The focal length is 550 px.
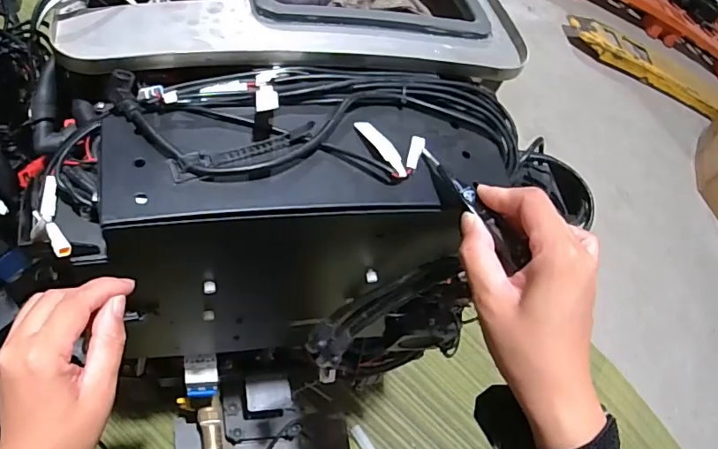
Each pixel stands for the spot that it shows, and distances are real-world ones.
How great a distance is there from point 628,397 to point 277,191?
3.386 ft

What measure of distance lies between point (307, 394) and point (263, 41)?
0.576 meters

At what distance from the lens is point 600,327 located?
3.644ft

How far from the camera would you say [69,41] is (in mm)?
340

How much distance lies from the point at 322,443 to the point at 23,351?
60.3 cm

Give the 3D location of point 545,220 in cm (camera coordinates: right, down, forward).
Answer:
(9.9, -0.6, 27.6)

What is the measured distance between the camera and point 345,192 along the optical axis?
1.074ft

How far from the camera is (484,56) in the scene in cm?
44.5

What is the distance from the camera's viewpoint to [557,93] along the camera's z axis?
1352mm

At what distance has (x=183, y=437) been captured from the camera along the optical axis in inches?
27.40

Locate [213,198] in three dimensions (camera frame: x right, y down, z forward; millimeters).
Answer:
(-81, -16, 302)

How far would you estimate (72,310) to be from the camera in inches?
9.86

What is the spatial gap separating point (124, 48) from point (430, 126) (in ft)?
0.714

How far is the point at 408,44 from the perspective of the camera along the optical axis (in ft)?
1.382

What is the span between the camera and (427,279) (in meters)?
0.395

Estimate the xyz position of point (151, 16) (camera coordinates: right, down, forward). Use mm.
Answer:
(-144, -164, 370)
